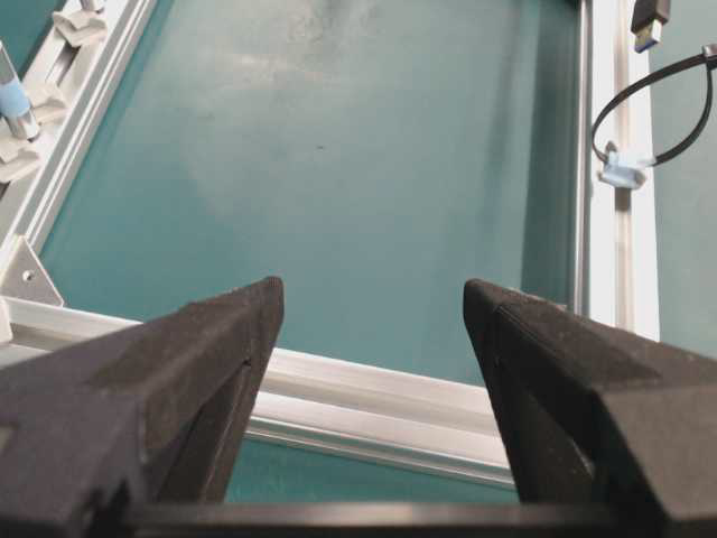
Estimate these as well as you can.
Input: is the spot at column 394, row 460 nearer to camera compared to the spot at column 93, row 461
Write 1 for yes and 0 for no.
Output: 0
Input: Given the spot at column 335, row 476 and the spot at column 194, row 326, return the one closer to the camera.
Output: For the spot at column 335, row 476 versus the spot at column 194, row 326, closer to the camera is the spot at column 194, row 326.
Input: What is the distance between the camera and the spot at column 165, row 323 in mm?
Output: Relative to the camera, the spot at column 165, row 323 sits at a depth of 120 mm.
